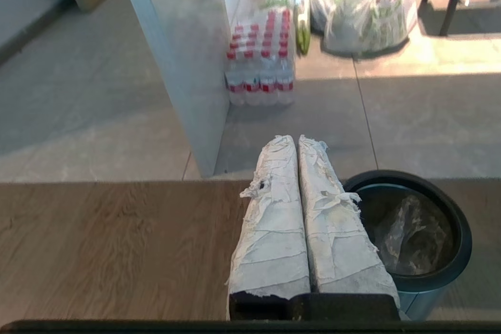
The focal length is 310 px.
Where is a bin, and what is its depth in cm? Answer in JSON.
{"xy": [460, 250], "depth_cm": 42.9}
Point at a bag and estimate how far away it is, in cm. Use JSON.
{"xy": [408, 240], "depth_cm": 52.8}
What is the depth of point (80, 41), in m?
1.785
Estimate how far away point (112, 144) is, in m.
1.149
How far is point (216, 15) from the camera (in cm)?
102.1
